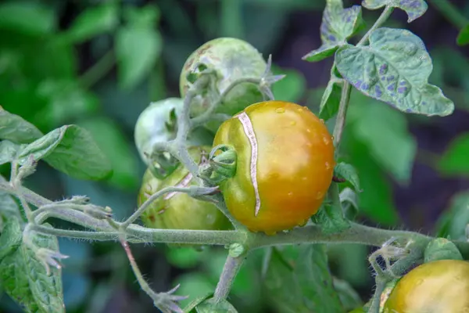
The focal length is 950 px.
### How wide is the ripening orange tomato @ <276, 165> from the gripper's point of view?
A: 5.7 centimeters
B: 11.1 centimeters
A: 5.7 centimeters

### The green leaf @ <395, 73> — how wide is it in reality?
A: 3.3 centimeters
B: 5.2 centimeters
A: 3.3 centimeters

### Q: distance between the ripening orange tomato @ <276, 165> and the green leaf @ <395, 73>?
A: 4.2 centimeters
B: 7.0 centimeters
C: 2.5 centimeters
B: 7.0 centimeters

### Determine the physical width of the green tomato @ <226, 73>.
A: 7.4 centimeters
B: 4.2 centimeters
B: 4.2 centimeters

### Along the viewing direction, how far away is the thin branch @ <151, 202>?
A: 42.0 centimeters
B: 27.4 centimeters
C: 64.3 centimeters
A: 42.0 centimeters

### Depth estimate for the ripening orange tomato @ <276, 165>, please.
A: 95.6 centimeters
B: 62.6 centimeters
C: 26.8 centimeters
D: 40.9 centimeters
D: 40.9 centimeters

### Depth reading at the green leaf @ <395, 73>?
A: 42.7 centimeters
B: 77.7 centimeters
A: 42.7 centimeters

